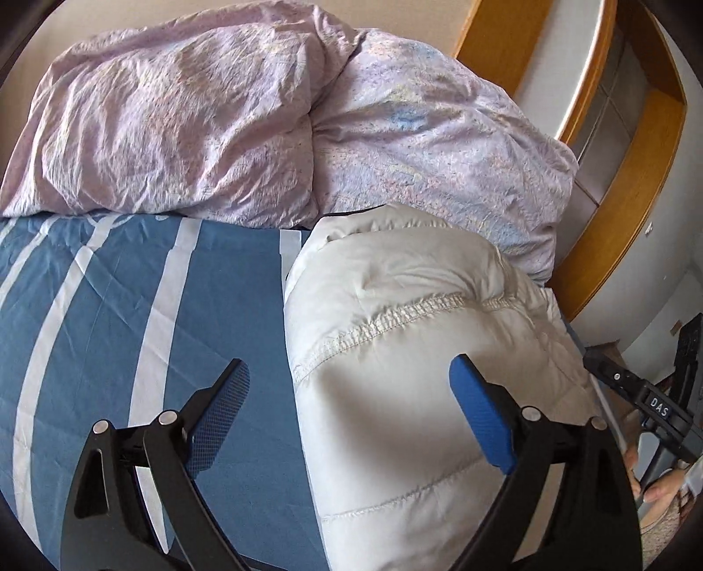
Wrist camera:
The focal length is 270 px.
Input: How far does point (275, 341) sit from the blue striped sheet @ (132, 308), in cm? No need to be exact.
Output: Roughly 14 cm.
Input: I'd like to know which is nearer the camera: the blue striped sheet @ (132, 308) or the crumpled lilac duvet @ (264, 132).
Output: The blue striped sheet.
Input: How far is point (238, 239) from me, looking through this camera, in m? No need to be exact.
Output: Roughly 0.30 m.
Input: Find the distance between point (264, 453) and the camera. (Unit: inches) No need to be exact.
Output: Roughly 6 in.
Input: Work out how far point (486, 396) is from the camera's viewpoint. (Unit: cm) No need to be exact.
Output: Roughly 8 cm.
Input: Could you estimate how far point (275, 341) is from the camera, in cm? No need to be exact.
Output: Roughly 23 cm.
